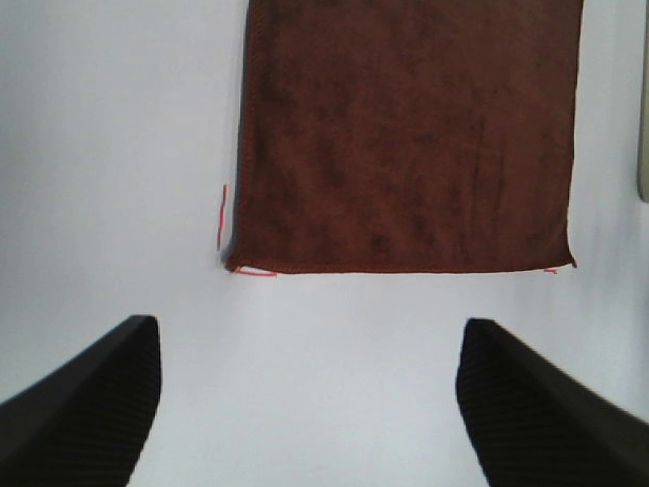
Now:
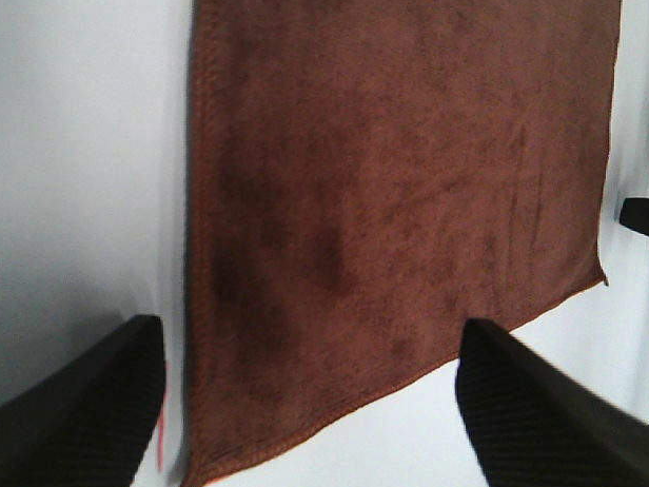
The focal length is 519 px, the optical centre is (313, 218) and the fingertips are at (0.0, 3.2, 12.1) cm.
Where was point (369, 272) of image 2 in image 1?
[354, 177]
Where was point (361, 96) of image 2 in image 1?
[350, 61]
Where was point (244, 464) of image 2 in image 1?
[268, 267]
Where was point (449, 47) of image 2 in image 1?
[416, 45]
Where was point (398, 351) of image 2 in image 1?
[376, 244]
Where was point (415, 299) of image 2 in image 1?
[390, 211]
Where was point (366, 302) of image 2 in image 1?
[351, 197]
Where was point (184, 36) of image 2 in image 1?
[245, 4]
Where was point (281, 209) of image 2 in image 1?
[296, 116]
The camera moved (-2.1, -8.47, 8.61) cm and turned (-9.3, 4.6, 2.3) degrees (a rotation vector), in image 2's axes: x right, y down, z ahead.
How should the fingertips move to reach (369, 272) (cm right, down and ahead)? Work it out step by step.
In image 1: (354, 177)
Lens distortion: small
Without the rotation = (354, 177) rotated by (9.3, -4.6, -2.3) degrees = (309, 90)
Disparity in y = 90 - 272 = -182 px
Pixels from centre = 90 - 218 = -128 px
Depth = (focal length * move down - pixels from centre * move ahead) / disparity = (519 * (-8.47) - (-128) * 8.61) / (-182) = (-4395.93 - (-1102.08)) / (-182) = -3293.85 / (-182) = 18.1 cm
Right of the camera = (x - centre x) * depth / focal length = (369 - 313) * 18.1 / 519 = 2.0 cm
Down from the camera = (y - centre y) * depth / focal length = (272 - 218) * 18.1 / 519 = 1.9 cm
Offset = (right, down, depth) - fingertips = (2.0, 1.9, 18.1) - (0.0, 3.2, 12.1) = (2.0, -1.3, 6.0) cm
Would the fingertips close on that exact spot? no
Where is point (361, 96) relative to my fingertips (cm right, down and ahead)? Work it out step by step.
In image 1: (350, 61)
Lens distortion: small
Without the rotation = (350, 61) rotated by (9.3, -4.6, -2.3) degrees = (301, -37)
Disparity in y = -37 - 96 = -133 px
Pixels from centre = -37 - 218 = -255 px
Depth = (focal length * move down - pixels from centre * move ahead) / disparity = (519 * (-8.47) - (-255) * 8.61) / (-133) = (-4395.93 - (-2195.55)) / (-133) = -2200.38 / (-133) = 16.5 cm
Right of the camera = (x - centre x) * depth / focal length = (361 - 313) * 16.5 / 519 = 1.5 cm
Down from the camera = (y - centre y) * depth / focal length = (96 - 218) * 16.5 / 519 = -3.9 cm
Offset = (right, down, depth) - fingertips = (1.5, -3.9, 16.5) - (0.0, 3.2, 12.1) = (1.5, -7.1, 4.4) cm
Would the fingertips close on that exact spot? no
